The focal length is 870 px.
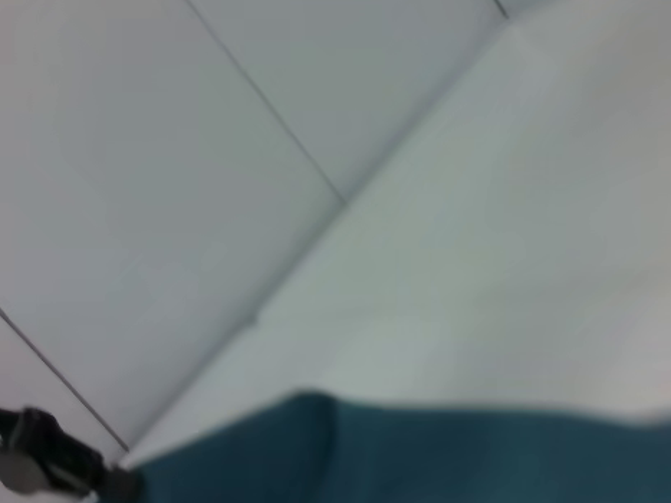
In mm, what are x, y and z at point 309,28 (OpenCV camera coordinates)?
(-32, -276, 1069)

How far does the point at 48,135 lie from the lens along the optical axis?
88.4cm

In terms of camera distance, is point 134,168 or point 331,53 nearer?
point 134,168

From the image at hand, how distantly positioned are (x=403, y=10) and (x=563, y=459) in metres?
0.833

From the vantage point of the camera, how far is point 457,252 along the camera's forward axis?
0.742 metres

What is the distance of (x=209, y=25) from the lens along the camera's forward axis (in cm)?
99.5

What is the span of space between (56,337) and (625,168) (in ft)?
1.825

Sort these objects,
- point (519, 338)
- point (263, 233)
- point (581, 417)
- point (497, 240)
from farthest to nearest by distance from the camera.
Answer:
point (263, 233) > point (497, 240) > point (519, 338) > point (581, 417)

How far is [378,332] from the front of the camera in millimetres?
717

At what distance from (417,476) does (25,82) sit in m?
0.605

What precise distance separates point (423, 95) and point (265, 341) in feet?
1.452

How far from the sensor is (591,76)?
0.859 metres

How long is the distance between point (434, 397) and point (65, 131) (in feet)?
1.694

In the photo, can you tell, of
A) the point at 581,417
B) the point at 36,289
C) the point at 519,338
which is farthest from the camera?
the point at 36,289

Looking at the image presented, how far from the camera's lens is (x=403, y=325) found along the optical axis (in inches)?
27.50

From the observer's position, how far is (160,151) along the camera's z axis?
947mm

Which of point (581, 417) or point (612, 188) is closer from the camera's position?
point (581, 417)

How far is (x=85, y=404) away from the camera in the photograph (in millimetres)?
878

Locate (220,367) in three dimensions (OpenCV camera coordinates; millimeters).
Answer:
(-121, 122, 916)

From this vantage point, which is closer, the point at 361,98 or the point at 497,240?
the point at 497,240

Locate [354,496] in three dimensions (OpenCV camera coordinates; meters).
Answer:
(0.011, 0.141, 0.509)

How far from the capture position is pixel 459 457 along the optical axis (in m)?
0.487

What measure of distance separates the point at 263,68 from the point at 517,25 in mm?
393
